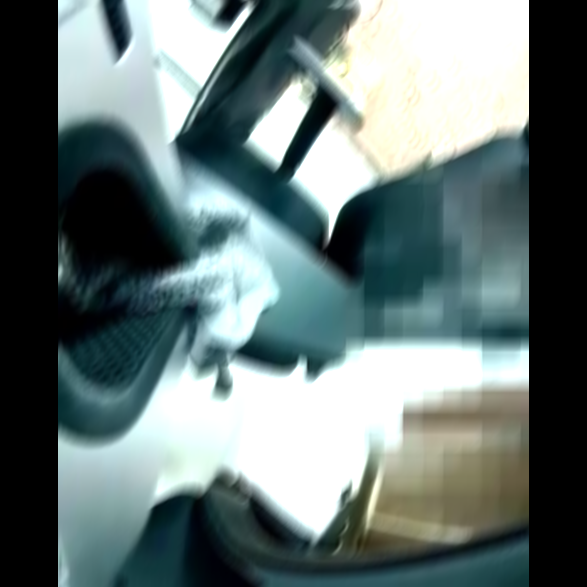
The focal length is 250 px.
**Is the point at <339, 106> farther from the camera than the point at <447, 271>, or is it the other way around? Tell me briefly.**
I'd go with the point at <339, 106>.

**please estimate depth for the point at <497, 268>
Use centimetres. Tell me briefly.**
Depth: 31.0 centimeters.

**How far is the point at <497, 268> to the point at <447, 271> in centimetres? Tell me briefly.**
I get 8.1 centimeters.

